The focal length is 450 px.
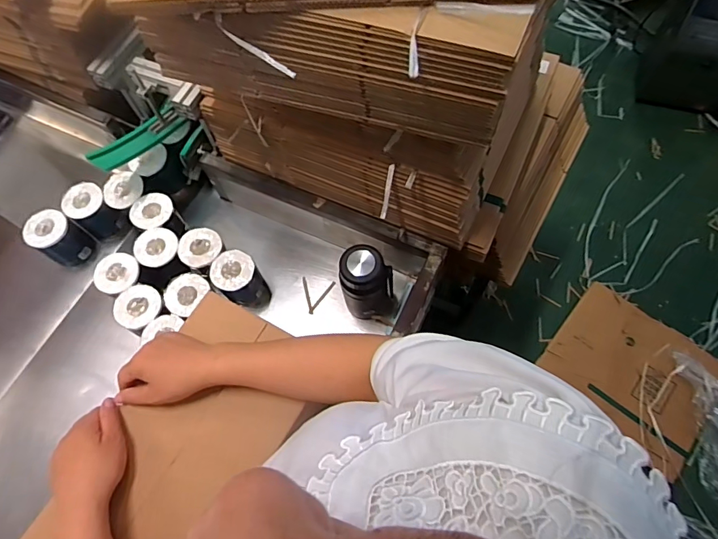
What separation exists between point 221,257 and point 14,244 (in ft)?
1.888

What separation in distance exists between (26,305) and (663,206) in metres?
2.103

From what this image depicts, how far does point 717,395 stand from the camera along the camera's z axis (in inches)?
78.66

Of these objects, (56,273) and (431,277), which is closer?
(431,277)

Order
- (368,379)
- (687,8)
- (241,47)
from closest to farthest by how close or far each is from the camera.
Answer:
1. (368,379)
2. (241,47)
3. (687,8)

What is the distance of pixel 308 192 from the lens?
99.1cm

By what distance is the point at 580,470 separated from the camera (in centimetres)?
21.2

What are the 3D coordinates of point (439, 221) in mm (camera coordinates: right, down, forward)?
(156, -92, 872)

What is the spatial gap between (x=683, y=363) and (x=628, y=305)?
34.9cm

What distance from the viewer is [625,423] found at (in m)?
1.802

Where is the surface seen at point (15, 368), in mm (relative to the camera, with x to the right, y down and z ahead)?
(-765, 220, 1013)

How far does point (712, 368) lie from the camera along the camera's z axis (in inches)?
77.25

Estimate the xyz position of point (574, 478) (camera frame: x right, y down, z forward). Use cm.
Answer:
(10.3, 10.0, 21.1)

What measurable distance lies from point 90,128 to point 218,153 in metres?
0.485

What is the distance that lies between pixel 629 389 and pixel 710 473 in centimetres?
61.4

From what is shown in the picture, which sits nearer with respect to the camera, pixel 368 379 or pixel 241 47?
pixel 368 379

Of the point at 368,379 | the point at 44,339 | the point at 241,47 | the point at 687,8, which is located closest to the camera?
the point at 368,379

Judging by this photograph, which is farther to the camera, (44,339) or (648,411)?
(648,411)

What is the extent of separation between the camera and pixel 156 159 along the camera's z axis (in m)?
1.068

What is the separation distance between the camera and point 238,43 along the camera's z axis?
2.208 ft

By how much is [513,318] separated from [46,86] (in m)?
1.637

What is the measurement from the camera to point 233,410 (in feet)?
1.796

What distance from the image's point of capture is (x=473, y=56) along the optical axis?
563mm
